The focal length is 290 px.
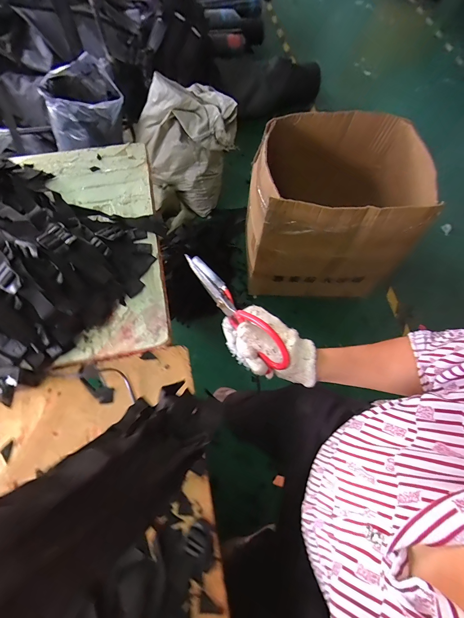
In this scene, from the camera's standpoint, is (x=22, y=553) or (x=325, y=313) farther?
(x=325, y=313)

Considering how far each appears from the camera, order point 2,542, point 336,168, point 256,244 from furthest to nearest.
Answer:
point 336,168, point 256,244, point 2,542

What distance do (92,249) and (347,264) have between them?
0.900 meters

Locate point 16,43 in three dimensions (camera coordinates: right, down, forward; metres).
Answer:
(-0.977, -1.204, 1.332)

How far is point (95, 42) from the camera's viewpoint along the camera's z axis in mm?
1302

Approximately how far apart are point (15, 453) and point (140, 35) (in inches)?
65.64

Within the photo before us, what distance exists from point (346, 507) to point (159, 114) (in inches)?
51.43

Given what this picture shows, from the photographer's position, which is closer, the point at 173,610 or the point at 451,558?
the point at 451,558

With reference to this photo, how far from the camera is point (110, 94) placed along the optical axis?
1121 millimetres

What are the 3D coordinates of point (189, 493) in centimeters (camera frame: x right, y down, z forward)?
(-6.2, 27.3, 43.4)

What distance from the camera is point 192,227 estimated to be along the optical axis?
1.240m

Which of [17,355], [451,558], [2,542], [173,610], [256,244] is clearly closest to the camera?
[2,542]

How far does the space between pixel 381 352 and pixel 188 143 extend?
3.659 feet

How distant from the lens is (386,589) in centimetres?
23.3

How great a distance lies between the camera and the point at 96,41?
1.295 meters

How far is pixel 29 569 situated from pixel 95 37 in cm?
179.3

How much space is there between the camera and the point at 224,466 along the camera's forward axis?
1104mm

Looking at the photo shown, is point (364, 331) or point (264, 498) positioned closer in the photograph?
point (264, 498)

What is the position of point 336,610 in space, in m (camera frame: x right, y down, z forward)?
(0.092, 0.267, 0.260)

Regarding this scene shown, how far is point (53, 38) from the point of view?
4.478 feet

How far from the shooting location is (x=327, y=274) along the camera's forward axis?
1.155m

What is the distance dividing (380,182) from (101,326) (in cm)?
121.2

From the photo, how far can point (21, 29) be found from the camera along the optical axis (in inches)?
52.18
